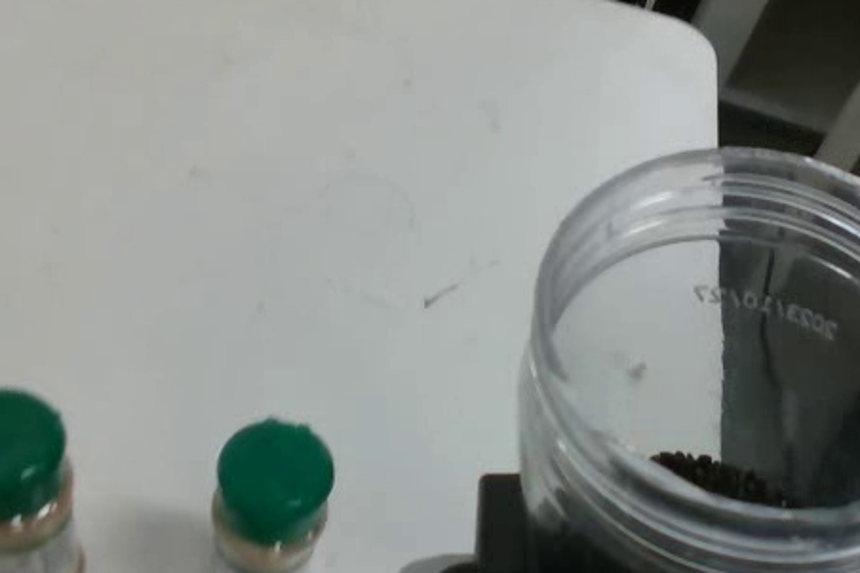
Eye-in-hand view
[request] Is the green cap @ (273, 467) more than 8 cm in width?
[reply] no
[request] State which way the green cap @ (273, 467) must move sideways for it to be horizontally centred in the photo.
[reply] right
